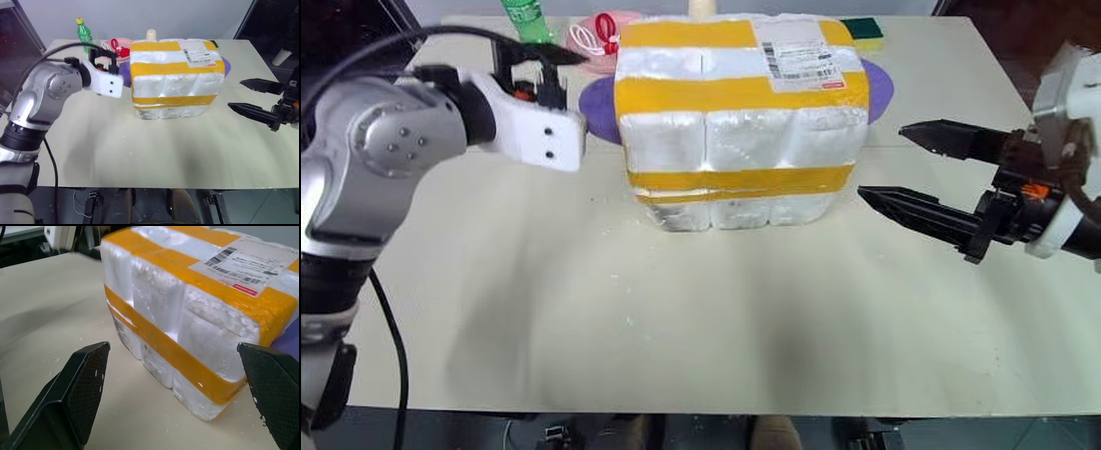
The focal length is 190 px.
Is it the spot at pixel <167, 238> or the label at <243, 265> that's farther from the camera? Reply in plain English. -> Out of the spot at pixel <167, 238> and the label at <243, 265>, the one further from the camera is the spot at pixel <167, 238>.
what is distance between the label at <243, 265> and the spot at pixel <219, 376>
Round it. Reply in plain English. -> Going straight from the label at <243, 265> to the spot at pixel <219, 376> covers 4 inches.
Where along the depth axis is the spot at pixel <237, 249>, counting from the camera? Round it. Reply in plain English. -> The distance between the camera and the spot at pixel <237, 249> comes out to 8 inches.
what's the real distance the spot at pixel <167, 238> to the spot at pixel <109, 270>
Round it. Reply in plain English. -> The distance of the spot at pixel <167, 238> from the spot at pixel <109, 270> is about 3 inches.
